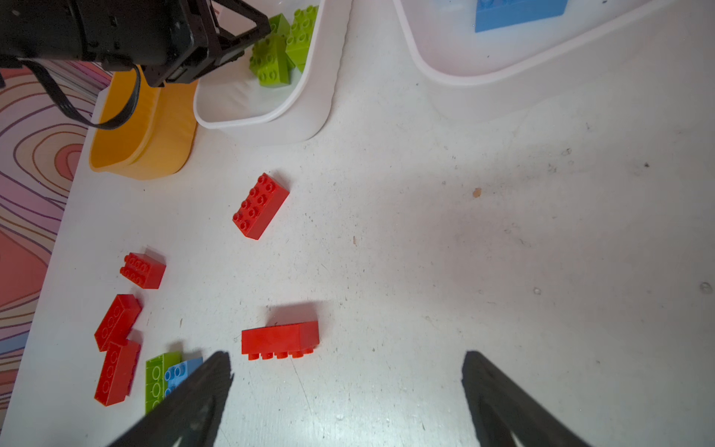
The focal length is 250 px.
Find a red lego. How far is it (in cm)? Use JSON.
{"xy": [264, 200], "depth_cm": 27.0}
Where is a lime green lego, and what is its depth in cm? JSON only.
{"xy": [160, 364], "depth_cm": 28.6}
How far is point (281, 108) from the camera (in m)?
0.23
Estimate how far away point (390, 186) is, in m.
0.23
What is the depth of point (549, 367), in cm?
15.9
